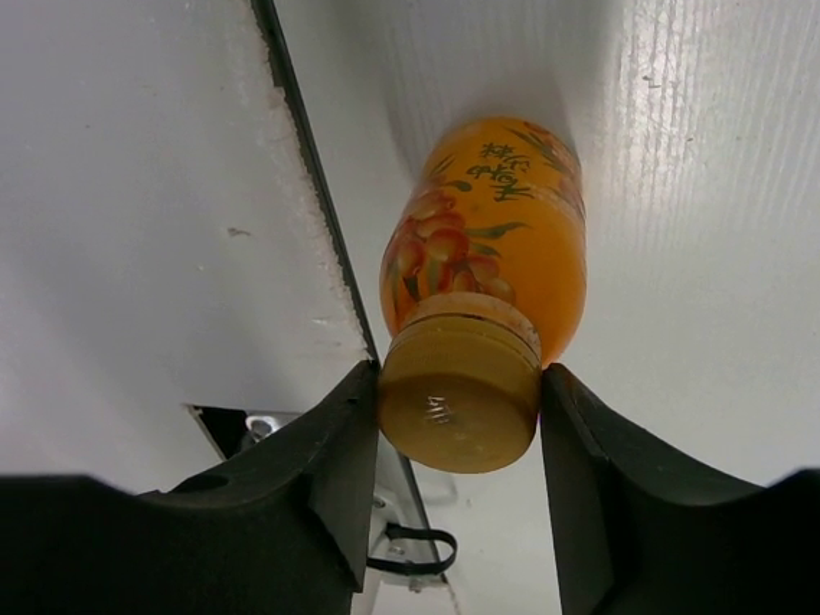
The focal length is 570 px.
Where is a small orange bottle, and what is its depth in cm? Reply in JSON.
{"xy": [484, 258], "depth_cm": 14.9}
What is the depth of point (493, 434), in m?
0.132
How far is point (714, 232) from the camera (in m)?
0.218
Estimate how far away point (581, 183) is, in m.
0.209
